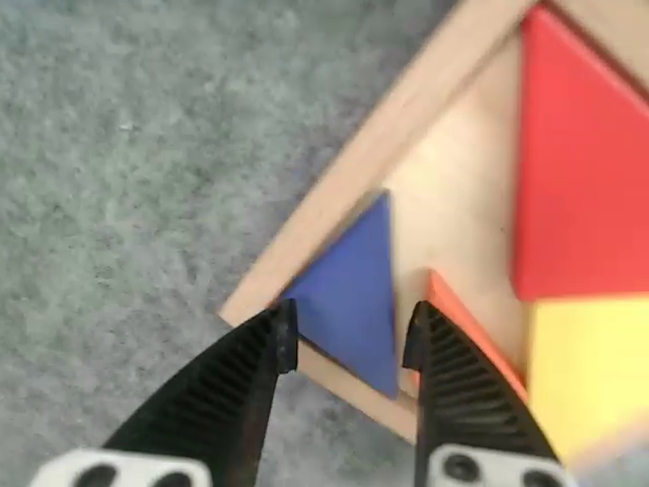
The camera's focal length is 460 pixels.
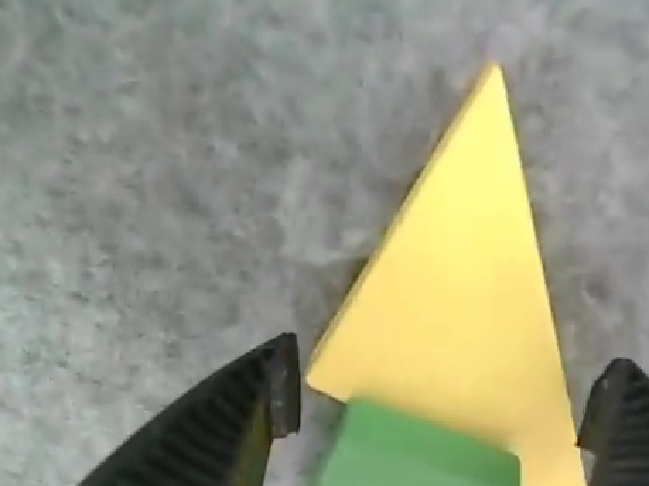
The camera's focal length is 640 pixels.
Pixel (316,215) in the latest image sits 12.2 cm from the camera.
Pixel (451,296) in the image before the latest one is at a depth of 13.2 cm.
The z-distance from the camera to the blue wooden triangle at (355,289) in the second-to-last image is 13.1 cm.
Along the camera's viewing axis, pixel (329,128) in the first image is 11.9 cm out.
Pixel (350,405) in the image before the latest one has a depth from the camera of 16.4 cm.
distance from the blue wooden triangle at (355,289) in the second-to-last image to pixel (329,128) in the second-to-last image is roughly 4.6 cm
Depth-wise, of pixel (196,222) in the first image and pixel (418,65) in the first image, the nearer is pixel (418,65) in the first image.
